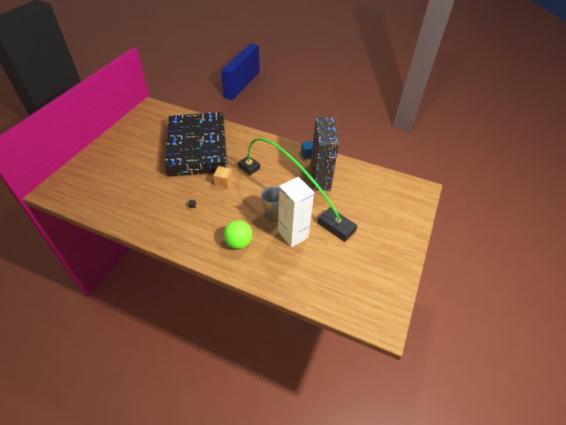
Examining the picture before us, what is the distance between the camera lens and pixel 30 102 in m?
2.38

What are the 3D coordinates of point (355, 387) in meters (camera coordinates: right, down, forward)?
(0.287, 0.696, 1.551)

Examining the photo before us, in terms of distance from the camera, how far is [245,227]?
3.780 ft

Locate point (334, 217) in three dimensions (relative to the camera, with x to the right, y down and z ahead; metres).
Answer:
(0.164, 0.015, 1.238)

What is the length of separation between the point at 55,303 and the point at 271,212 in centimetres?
119.9

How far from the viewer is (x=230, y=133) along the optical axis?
156.1 cm

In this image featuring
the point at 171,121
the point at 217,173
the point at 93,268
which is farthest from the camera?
the point at 93,268

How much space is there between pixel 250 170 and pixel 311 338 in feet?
2.59

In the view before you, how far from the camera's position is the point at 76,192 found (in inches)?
52.09

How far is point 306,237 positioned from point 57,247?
0.99 meters

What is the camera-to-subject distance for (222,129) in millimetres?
1490

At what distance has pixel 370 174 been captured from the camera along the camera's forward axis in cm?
142.3

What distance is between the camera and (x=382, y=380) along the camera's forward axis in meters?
1.57

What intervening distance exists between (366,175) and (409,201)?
17.9cm

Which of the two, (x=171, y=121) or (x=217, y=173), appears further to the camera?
(x=171, y=121)

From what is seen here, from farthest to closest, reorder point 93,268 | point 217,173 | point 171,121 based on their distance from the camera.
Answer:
point 93,268, point 171,121, point 217,173

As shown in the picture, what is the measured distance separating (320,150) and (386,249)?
36.9 cm

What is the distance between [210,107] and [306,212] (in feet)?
6.32

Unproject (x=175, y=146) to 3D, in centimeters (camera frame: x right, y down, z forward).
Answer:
(-39.1, -24.0, 141.6)

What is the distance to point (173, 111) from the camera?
5.411ft

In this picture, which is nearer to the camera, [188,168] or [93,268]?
[188,168]

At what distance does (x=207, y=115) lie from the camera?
1.55m
